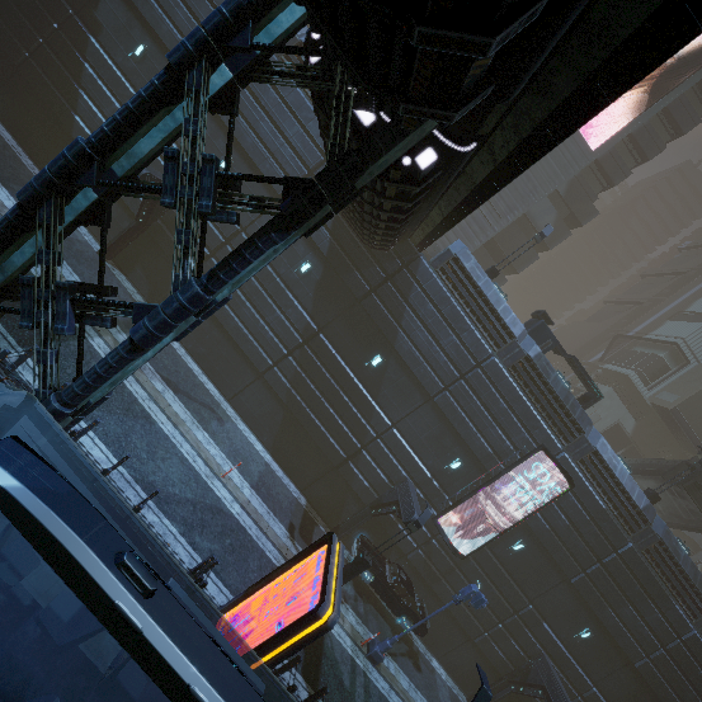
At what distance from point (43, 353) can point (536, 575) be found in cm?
2383

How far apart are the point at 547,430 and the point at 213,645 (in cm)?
1936

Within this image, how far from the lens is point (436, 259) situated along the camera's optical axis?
19524 millimetres

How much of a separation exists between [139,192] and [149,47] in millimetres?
16736

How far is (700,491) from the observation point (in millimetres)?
23775

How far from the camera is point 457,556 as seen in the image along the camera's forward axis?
19.8m

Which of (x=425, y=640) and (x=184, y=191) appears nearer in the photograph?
(x=184, y=191)

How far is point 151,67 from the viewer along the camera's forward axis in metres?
18.6

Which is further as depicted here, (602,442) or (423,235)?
(602,442)

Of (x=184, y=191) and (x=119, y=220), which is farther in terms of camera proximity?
(x=119, y=220)

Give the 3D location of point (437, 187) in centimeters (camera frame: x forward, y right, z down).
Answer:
(933, 196, -373)

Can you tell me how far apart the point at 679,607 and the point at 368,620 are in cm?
1675

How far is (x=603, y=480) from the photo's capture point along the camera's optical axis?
20.7 meters

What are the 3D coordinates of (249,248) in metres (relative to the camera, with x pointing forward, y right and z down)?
(6.05, -1.52, -1.53)

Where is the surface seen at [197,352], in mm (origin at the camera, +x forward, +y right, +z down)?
(20197, -7706, 76)

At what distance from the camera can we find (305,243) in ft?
63.6

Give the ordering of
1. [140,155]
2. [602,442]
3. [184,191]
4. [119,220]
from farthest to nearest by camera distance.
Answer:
[602,442], [119,220], [140,155], [184,191]

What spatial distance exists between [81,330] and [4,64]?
20454 mm

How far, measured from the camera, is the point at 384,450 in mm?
20361

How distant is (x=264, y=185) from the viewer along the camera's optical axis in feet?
62.6

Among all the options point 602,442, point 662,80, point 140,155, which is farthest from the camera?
point 662,80

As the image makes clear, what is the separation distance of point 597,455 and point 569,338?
39.0m

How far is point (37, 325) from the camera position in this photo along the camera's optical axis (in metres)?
6.42
